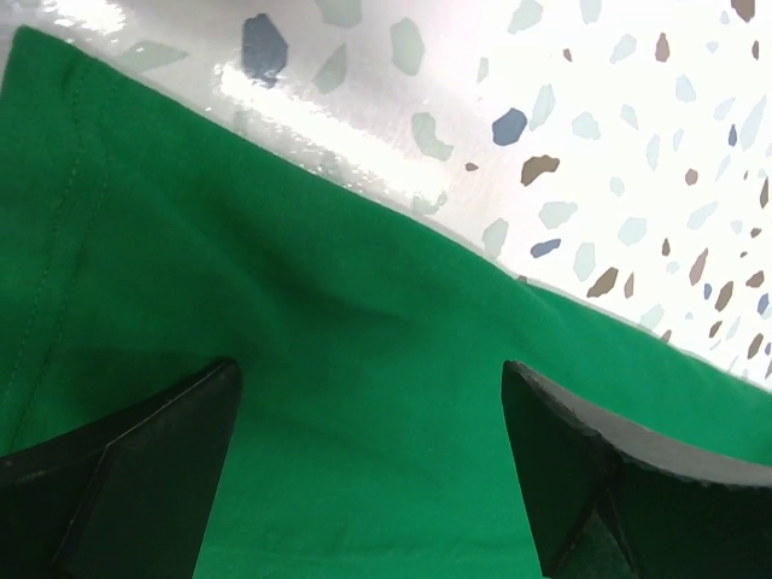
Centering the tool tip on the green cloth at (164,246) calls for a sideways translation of 5.5 centimeters left.
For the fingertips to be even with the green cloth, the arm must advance 1.6 centimeters.
